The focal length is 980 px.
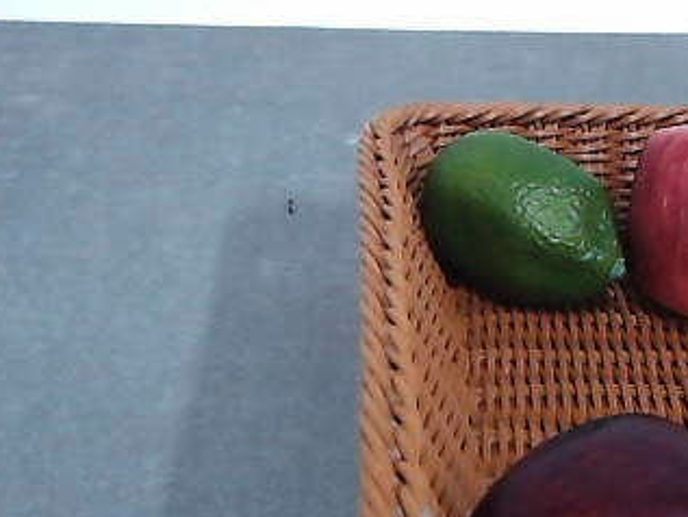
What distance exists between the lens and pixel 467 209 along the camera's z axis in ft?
1.172

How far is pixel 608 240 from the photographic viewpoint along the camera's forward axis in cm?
34.6

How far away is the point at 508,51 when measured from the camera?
681 mm

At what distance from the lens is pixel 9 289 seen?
40.8 cm

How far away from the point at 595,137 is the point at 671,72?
0.887 ft

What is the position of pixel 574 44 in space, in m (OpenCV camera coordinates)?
(0.162, -0.150, 0.693)

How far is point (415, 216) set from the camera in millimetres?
372

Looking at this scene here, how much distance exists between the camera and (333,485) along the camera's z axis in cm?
30.5

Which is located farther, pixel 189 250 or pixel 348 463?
pixel 189 250

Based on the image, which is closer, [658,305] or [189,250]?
[658,305]

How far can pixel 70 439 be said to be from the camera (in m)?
0.327

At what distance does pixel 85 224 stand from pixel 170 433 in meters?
0.157

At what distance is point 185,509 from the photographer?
29.7 cm

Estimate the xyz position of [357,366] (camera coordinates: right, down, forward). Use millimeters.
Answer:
(5, 39, 359)

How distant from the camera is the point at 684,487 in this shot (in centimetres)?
19.8

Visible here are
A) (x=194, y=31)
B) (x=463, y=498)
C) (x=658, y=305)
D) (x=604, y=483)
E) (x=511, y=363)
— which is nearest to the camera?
(x=604, y=483)

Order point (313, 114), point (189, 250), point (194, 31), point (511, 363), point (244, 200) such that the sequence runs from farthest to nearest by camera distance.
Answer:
point (194, 31) → point (313, 114) → point (244, 200) → point (189, 250) → point (511, 363)

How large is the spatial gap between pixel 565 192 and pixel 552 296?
0.038m

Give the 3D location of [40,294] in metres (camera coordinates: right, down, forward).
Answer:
(-0.119, 0.015, 0.405)

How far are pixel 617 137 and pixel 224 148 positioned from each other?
21.6 centimetres

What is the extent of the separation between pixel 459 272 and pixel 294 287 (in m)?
0.073

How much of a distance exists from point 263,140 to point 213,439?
24.9 cm

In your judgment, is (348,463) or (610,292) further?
(610,292)
